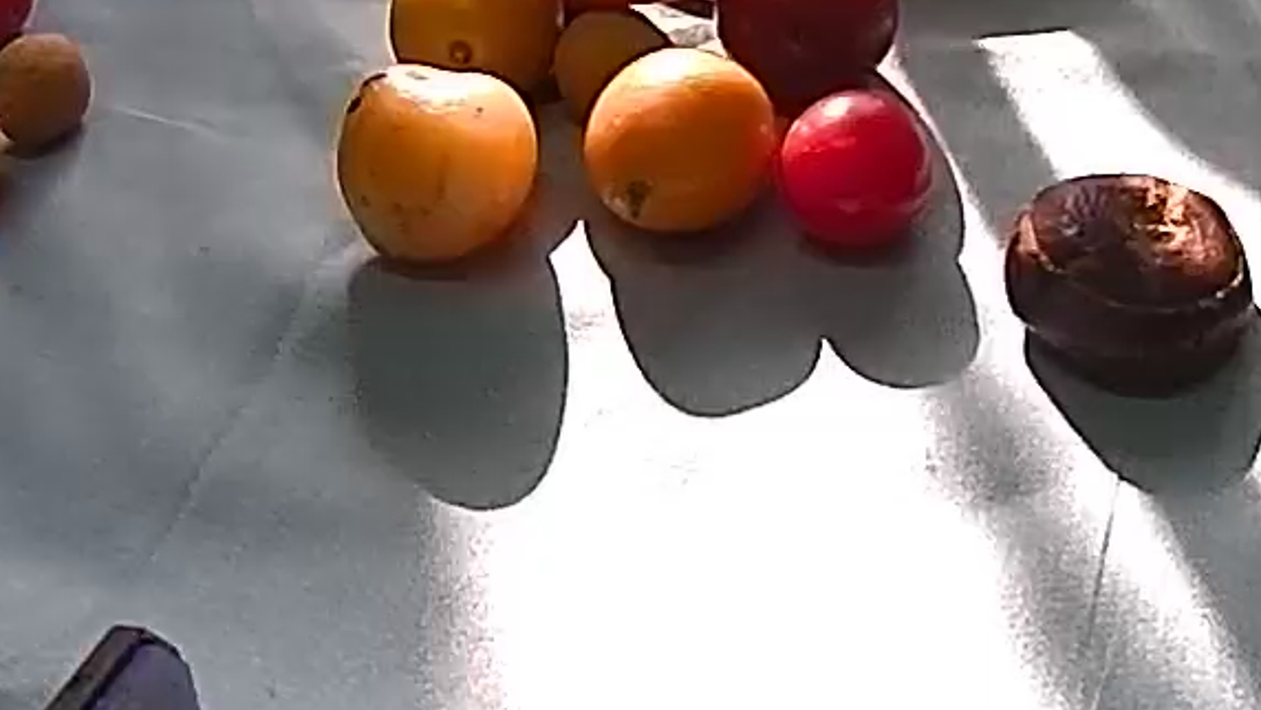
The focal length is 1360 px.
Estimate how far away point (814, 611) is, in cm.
19.0
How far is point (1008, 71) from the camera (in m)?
0.297
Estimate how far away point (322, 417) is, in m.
0.228
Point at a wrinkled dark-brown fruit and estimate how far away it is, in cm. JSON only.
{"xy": [1125, 256], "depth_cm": 22.3}
